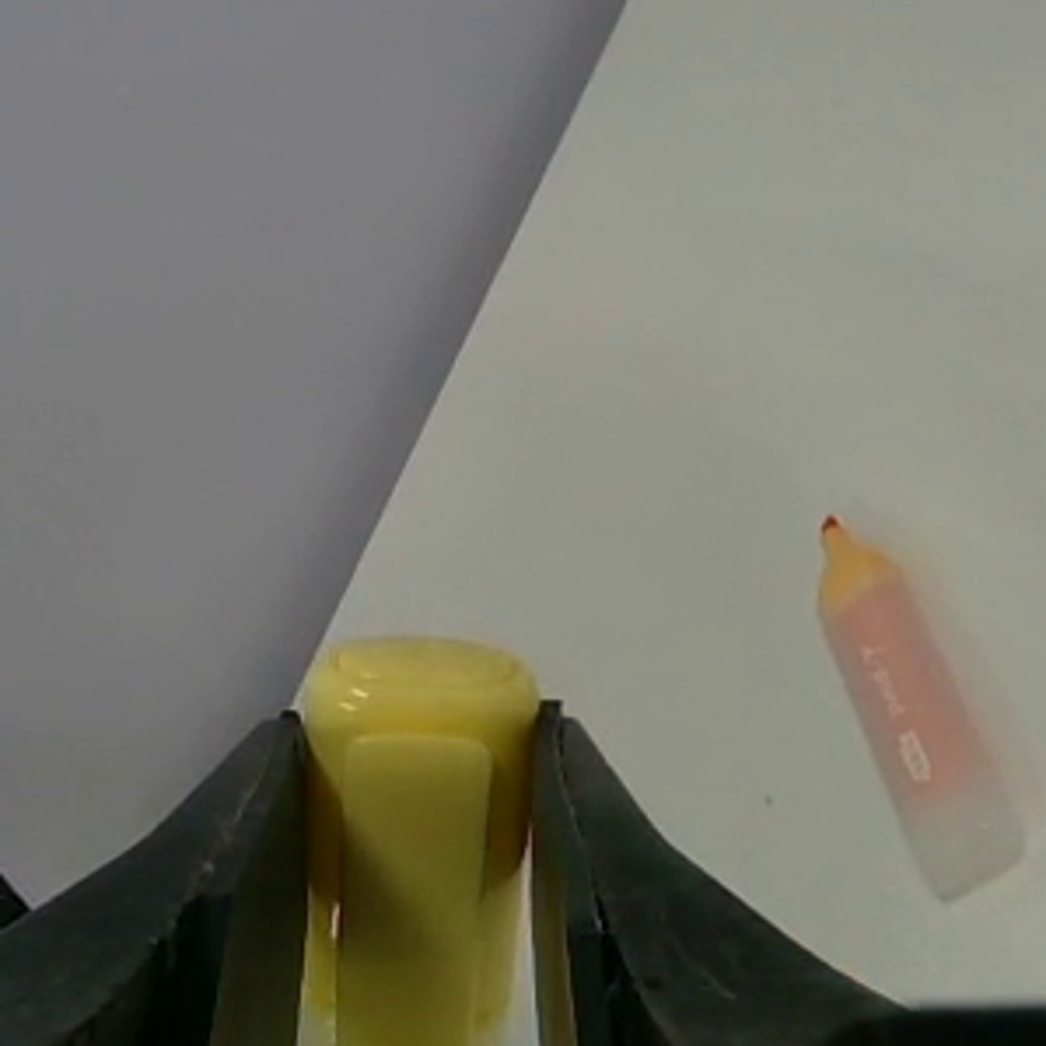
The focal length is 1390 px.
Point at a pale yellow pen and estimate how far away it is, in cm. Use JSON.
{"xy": [421, 725], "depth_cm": 13.6}
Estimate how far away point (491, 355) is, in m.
0.531
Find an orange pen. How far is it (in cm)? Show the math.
Location: (949, 799)
Opposite edges: (862, 720), (952, 682)
Span in the image = √((952 − 862)² + (720 − 682)²) = 98 px
Real span ≈ 2.3 cm
Depth = focal length × real span / span in the image = 1390 × 2.3 / 98 = 32.6 cm
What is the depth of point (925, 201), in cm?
36.3
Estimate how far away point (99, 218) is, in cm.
51.6
